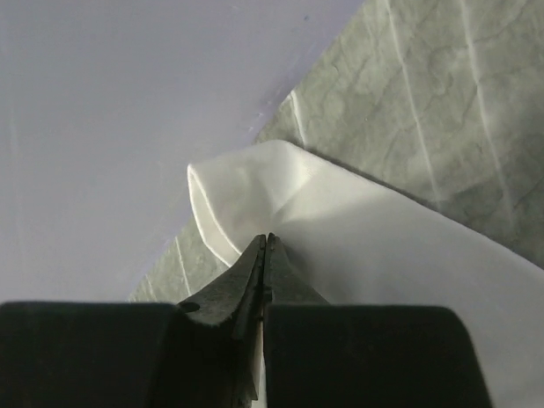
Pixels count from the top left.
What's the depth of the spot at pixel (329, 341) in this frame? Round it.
3 cm
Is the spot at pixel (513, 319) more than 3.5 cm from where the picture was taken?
yes
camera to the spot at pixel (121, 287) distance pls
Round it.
34 cm
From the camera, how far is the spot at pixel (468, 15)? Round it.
8 cm
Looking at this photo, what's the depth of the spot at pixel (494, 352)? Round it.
9 cm
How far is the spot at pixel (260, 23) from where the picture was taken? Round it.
10 cm
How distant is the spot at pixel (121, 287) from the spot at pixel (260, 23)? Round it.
31 cm
